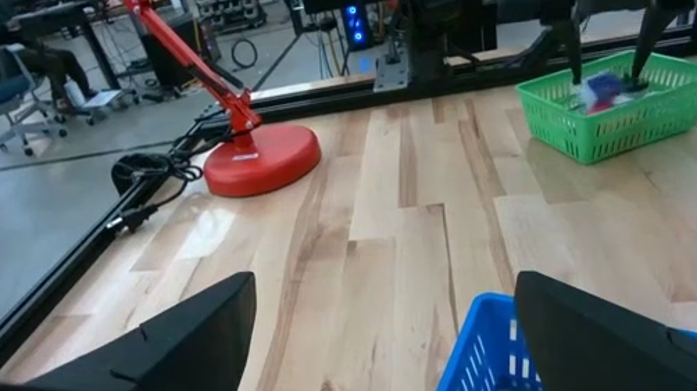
### Tell me how far into the scene the spot at x=186, y=25 sits, measured from the camera.
422.3 cm

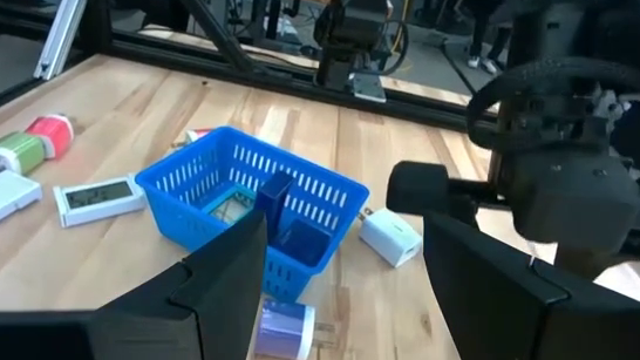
### Tell me how far into the scene the spot at x=301, y=130 sits, measured from the camera.
50.4 cm

